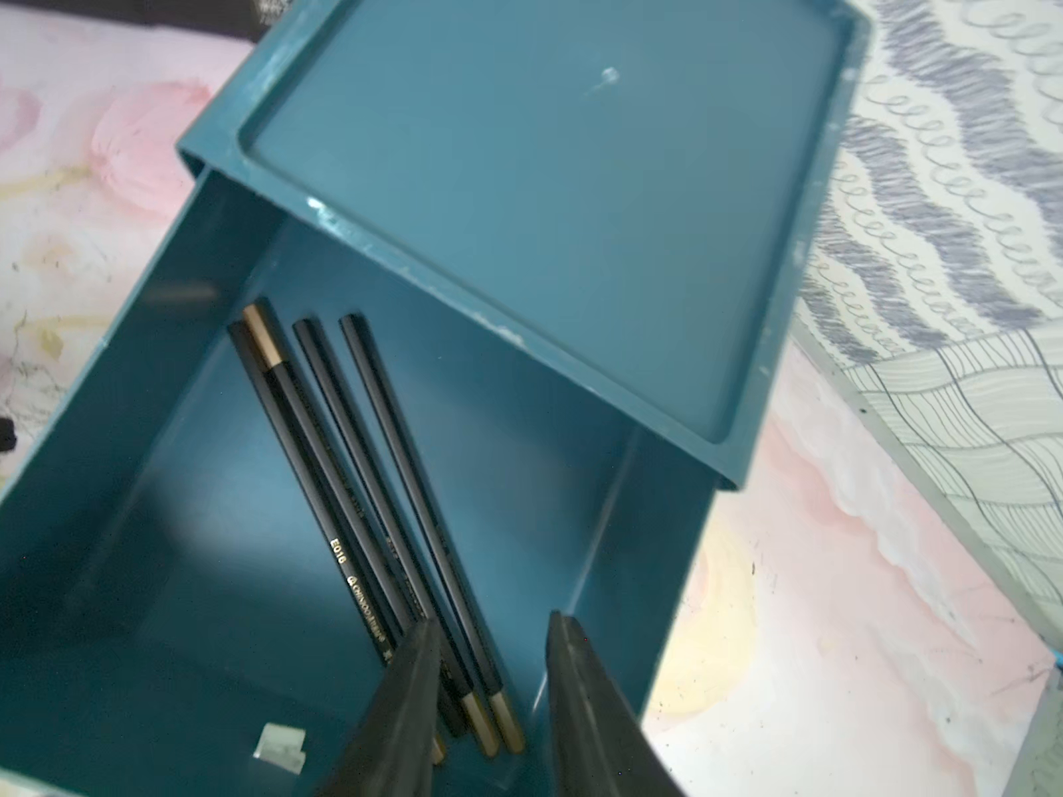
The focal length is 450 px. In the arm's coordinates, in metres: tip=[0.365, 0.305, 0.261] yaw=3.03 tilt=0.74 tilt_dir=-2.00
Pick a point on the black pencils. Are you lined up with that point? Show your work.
Black pencils: pixel (367, 482)
Going straight down, the gripper lands at: (429, 578)
Gap right in the image ≈ -0.027 m
Gap up in the image ≈ 0.035 m
Image right, in the arm's axes = (cos(yaw), sin(yaw)) = (cos(3.03), sin(3.03)) = (-0.994, 0.111)
Image up, in the arm's axes = (-sin(yaw), cos(yaw)) = (-0.111, -0.994)
Move = gap right · image right + gap up · image up = -0.027 · (-0.994, 0.111) + 0.035 · (-0.111, -0.994) = (0.023, -0.038) m
Goal = tip + move = (0.365, 0.305) + (0.023, -0.038) = (0.388, 0.267) m
Distance to move = √(0.023² + (-0.038)²) = 0.044 m
Lined up (within 0.02 m)? 0.044 ≥ 0.02, so no
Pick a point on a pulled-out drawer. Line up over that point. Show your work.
Pulled-out drawer: pixel (64, 552)
Going straight down, the gripper lands at: (429, 578)
Gap right in the image ≈ -0.120 m
Gap up in the image ≈ 0.012 m
Image right, in the arm's axes = (cos(yaw), sin(yaw)) = (cos(3.03), sin(3.03)) = (-0.994, 0.111)
Image up, in the arm's axes = (-sin(yaw), cos(yaw)) = (-0.111, -0.994)
Move = gap right · image right + gap up · image up = -0.120 · (-0.994, 0.111) + 0.012 · (-0.111, -0.994) = (0.118, -0.025) m
Goal = tip + move = (0.365, 0.305) + (0.118, -0.025) = (0.483, 0.280) m
Distance to move = √(0.118² + (-0.025)²) = 0.121 m
Lined up before the move (within 0.02 m)? 0.121 ≥ 0.02, so no
